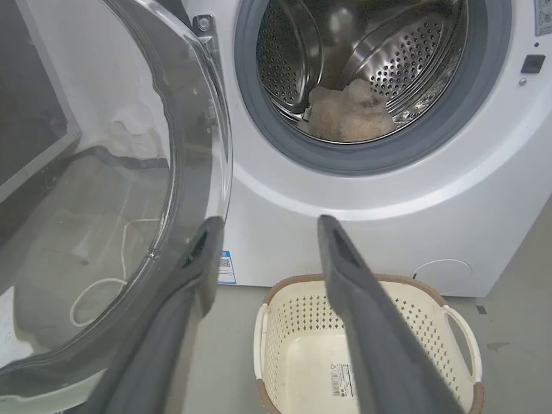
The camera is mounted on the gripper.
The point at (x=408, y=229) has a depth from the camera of 53.4 cm.
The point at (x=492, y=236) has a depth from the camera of 52.3 cm.
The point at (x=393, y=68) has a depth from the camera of 70.2 cm.
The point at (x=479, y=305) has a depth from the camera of 64.9 cm.
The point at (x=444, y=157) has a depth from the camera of 46.2 cm.
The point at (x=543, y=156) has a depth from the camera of 42.2 cm.
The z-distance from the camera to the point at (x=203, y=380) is 56.1 cm.
